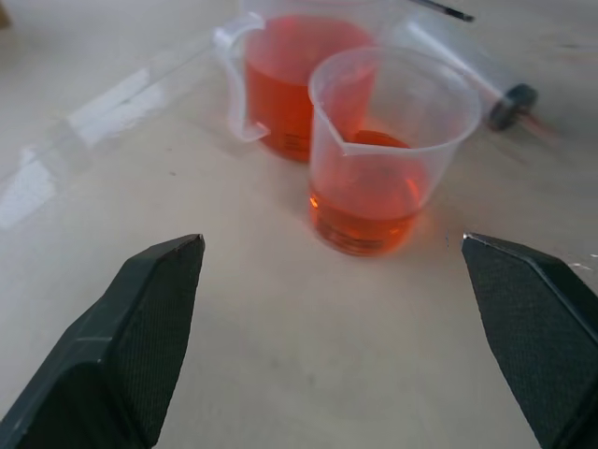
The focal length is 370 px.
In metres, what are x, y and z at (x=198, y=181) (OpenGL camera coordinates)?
(-0.062, 0.027, -0.228)

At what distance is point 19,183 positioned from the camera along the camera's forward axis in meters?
0.223

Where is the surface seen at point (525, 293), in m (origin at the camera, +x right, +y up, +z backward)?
(0.045, -0.014, -0.073)

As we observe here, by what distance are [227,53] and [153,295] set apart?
6.51 inches

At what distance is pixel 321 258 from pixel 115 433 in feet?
0.484

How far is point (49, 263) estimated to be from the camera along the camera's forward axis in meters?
0.193

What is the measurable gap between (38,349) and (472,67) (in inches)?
12.75

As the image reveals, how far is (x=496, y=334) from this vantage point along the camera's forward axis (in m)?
0.084

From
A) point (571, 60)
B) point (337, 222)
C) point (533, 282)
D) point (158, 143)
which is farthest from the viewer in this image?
point (571, 60)

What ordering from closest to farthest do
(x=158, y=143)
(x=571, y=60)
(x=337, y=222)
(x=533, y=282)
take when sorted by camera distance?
(x=533, y=282)
(x=337, y=222)
(x=158, y=143)
(x=571, y=60)

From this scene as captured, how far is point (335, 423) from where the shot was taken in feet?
0.503

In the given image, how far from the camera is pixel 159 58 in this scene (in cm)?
30.5

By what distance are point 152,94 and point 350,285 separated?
0.680ft

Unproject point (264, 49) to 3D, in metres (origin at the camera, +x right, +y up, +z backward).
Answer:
(-0.019, 0.096, -0.202)

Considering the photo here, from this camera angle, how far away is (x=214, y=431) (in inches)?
5.83

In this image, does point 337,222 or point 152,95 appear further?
point 152,95

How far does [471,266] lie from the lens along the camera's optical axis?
9.4cm

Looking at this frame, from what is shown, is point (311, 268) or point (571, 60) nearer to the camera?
point (311, 268)

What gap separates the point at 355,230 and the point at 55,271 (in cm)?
15.9

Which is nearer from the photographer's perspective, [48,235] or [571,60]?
[48,235]

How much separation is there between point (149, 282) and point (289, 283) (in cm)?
12.6

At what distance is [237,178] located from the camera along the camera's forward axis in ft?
0.758

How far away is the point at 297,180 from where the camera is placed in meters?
0.232
